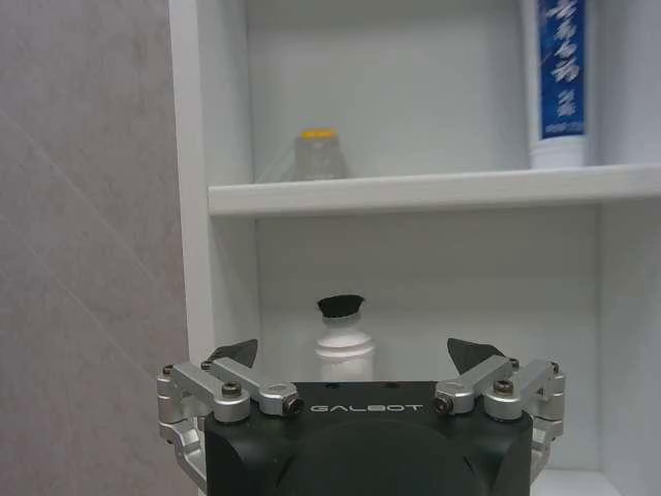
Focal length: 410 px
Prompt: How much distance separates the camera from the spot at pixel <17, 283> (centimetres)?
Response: 37.5 centimetres

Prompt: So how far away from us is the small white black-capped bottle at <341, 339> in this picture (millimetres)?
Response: 262 millimetres

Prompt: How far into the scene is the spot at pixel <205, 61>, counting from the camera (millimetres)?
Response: 242 millimetres

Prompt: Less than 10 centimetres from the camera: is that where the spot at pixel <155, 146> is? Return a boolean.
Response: False

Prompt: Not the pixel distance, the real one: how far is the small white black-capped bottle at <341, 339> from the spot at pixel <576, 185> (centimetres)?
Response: 16.2 centimetres

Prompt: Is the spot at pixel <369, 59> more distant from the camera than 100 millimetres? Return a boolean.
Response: True

